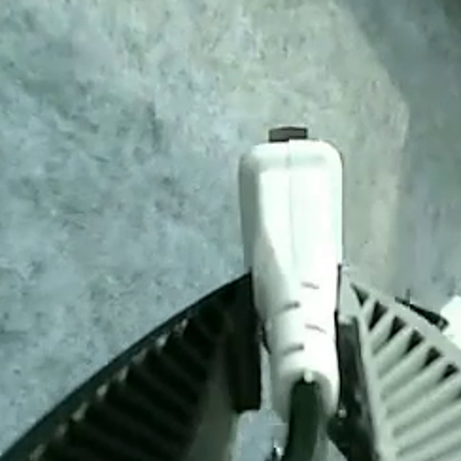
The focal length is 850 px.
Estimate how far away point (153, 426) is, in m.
0.098
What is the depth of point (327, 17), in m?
0.384
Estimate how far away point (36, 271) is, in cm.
24.2
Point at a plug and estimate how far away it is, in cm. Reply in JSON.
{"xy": [290, 233], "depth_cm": 11.7}
